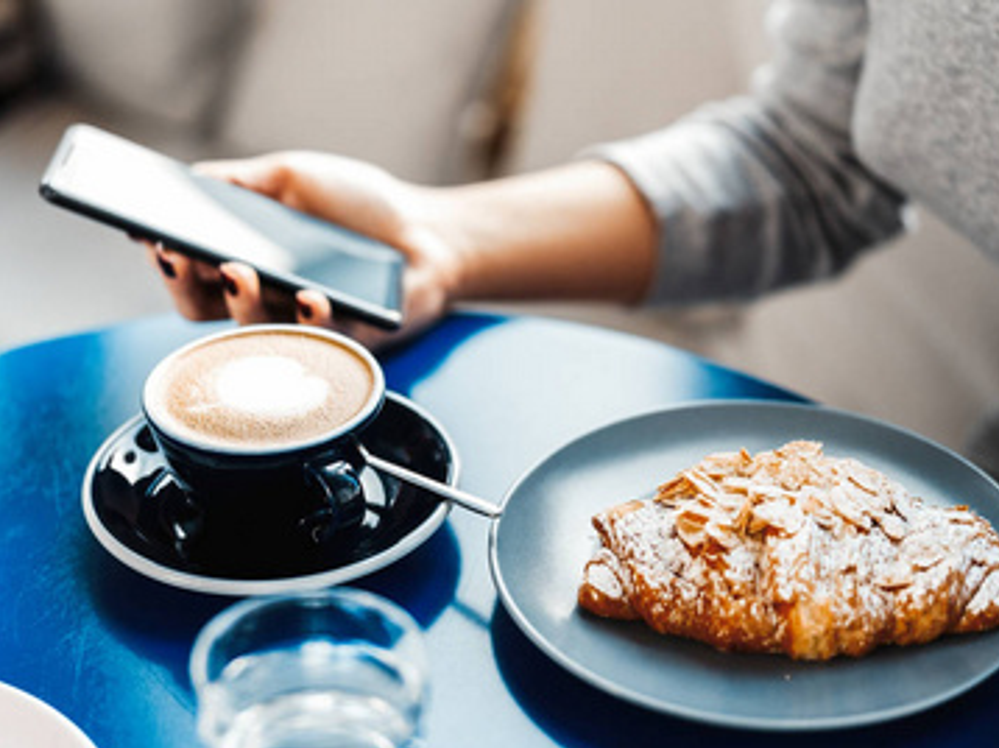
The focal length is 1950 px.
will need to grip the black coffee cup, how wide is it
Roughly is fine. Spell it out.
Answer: Nine centimetres.
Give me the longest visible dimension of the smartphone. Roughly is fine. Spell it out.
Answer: Sixteen centimetres.
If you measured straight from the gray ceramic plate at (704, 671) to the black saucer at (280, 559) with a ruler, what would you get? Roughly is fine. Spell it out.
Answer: Sixteen centimetres.
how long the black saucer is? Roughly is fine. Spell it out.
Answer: Fourteen centimetres.
